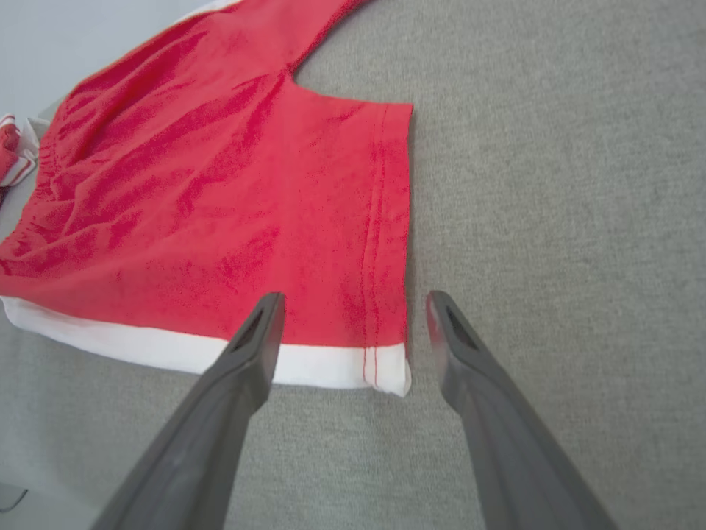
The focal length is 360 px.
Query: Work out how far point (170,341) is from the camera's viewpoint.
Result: 0.197 metres
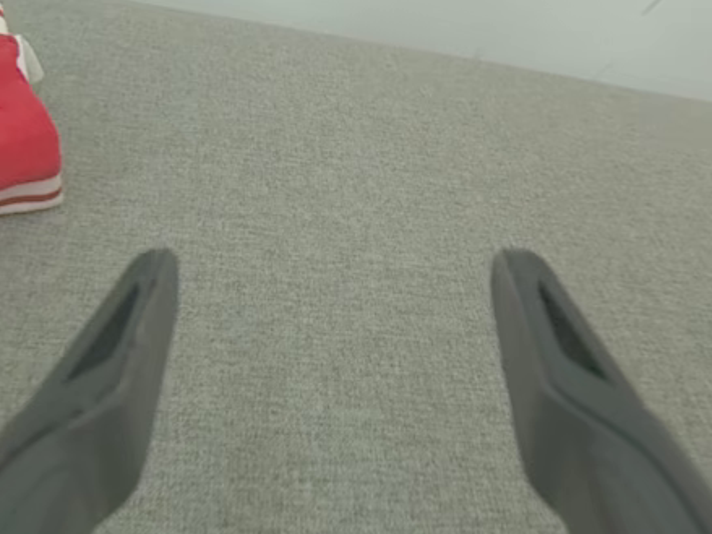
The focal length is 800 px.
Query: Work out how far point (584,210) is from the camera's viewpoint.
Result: 0.316 metres
